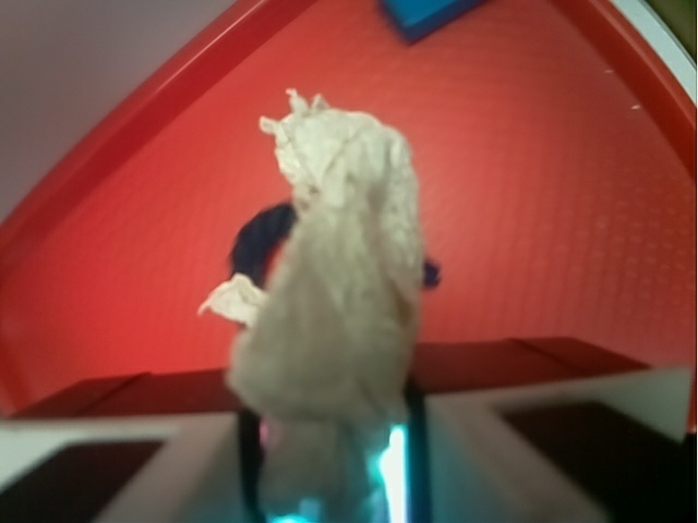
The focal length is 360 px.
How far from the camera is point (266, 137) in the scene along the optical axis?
187 mm

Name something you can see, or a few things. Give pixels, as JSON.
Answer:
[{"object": "white paper", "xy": [333, 315]}]

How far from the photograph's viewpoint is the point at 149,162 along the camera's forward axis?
0.199 meters

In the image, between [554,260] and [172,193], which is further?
[172,193]

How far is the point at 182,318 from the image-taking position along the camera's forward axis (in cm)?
19.5

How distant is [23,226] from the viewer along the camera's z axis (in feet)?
0.692

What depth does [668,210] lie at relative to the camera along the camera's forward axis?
0.153m

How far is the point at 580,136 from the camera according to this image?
16.0cm

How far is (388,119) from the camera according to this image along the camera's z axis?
17.6 centimetres

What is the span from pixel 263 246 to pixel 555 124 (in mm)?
150

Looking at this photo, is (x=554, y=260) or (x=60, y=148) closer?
(x=554, y=260)

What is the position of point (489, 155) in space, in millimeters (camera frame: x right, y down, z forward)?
(75, -53, 168)

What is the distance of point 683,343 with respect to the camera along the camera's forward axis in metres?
0.152

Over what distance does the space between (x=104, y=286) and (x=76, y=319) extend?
2.9 cm

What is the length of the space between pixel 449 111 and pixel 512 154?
1.41 inches

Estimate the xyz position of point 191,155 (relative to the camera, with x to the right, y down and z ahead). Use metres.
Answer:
(-0.077, -0.061, 0.194)

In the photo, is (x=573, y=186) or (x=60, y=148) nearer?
(x=573, y=186)

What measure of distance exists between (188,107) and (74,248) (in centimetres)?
10.9
